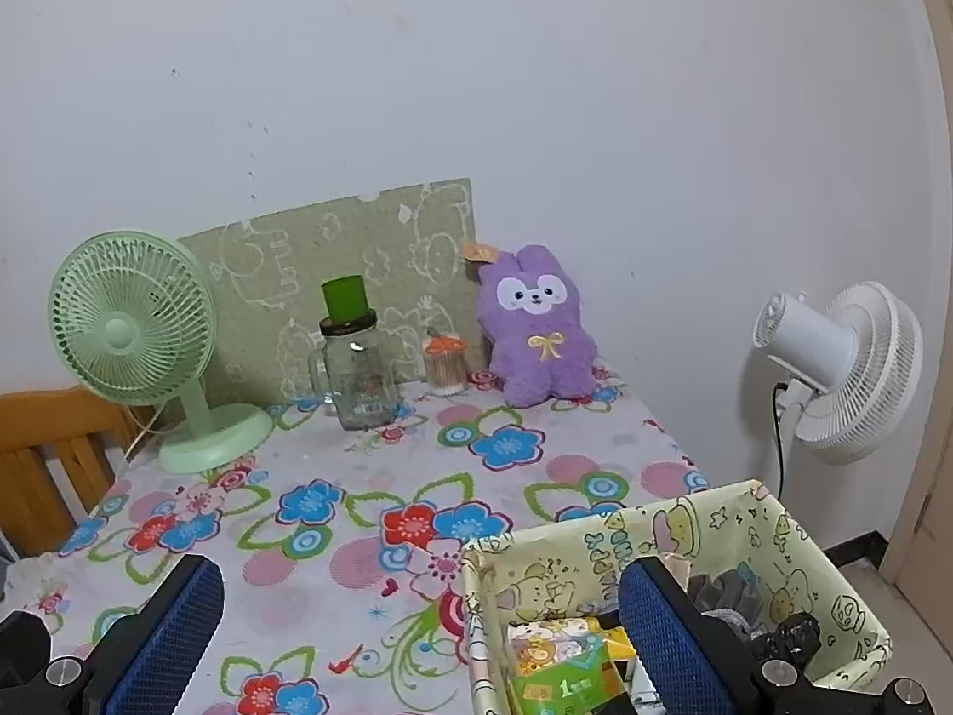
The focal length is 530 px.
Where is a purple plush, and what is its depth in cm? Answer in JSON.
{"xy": [530, 300], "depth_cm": 64.3}
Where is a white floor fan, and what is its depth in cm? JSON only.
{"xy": [856, 354], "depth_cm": 55.8}
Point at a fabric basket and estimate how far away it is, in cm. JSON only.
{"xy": [558, 569], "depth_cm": 29.2}
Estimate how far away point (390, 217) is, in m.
0.692
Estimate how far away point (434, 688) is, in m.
0.309
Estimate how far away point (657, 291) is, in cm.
73.5
